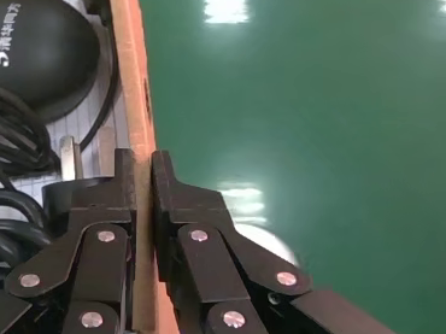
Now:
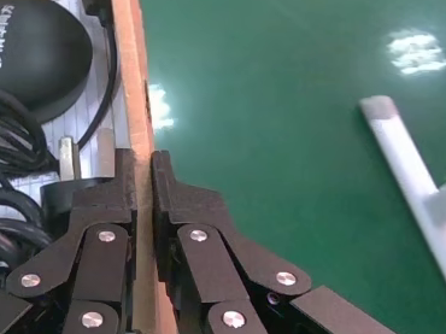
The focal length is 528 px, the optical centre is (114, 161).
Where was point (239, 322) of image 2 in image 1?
on the gripper
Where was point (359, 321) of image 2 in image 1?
on the gripper
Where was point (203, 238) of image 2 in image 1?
on the gripper
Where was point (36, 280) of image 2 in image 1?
on the gripper
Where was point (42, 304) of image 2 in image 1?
on the gripper
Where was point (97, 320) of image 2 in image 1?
on the gripper
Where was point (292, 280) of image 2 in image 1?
on the gripper
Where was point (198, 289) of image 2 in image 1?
on the gripper
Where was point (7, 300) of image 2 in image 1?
on the gripper
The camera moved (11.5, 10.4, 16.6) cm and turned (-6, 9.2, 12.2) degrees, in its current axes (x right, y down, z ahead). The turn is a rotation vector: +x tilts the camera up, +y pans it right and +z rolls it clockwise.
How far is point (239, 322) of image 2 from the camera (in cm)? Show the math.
Match in image 1: it moves with the camera, so can't triangulate
Depth by eye ≈ 8.6 cm
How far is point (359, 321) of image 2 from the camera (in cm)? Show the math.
Match in image 1: it moves with the camera, so can't triangulate
Depth by eye ≈ 8.8 cm
